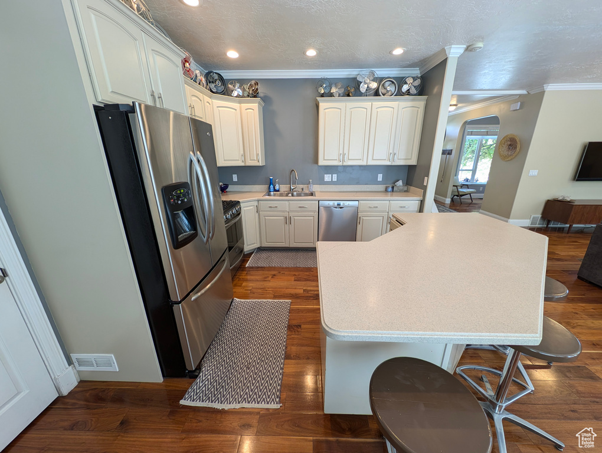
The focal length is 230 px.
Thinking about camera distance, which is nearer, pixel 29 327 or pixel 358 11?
pixel 29 327

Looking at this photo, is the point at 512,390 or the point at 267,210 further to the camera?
the point at 267,210

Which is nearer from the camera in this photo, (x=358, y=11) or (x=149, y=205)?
(x=149, y=205)

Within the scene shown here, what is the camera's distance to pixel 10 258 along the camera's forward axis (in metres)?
1.20

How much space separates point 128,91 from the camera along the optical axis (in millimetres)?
1295

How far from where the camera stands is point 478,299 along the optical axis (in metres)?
0.89

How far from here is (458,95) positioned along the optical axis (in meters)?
4.77

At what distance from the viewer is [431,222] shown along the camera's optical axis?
1966mm

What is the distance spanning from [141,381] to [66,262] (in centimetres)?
95

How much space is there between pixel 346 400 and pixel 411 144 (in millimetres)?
3265

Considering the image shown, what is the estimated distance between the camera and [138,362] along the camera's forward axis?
1.52 m

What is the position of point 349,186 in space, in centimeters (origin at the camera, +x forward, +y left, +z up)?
(381, -82, 67)

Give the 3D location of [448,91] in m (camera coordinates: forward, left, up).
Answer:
(2.69, -1.75, 1.61)

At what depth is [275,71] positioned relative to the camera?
331 cm

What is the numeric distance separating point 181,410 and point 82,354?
772mm

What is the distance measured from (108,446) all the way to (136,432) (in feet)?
0.39

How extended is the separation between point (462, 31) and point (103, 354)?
401 cm

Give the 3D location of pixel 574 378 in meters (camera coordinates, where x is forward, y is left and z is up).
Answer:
(1.58, -1.92, -1.07)

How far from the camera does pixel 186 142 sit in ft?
4.74

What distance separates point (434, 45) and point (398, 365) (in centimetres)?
315

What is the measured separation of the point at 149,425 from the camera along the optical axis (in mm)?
1322

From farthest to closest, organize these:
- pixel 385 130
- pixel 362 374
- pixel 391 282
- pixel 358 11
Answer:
pixel 385 130, pixel 358 11, pixel 362 374, pixel 391 282

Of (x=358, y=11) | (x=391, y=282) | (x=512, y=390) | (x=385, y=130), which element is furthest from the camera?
(x=385, y=130)
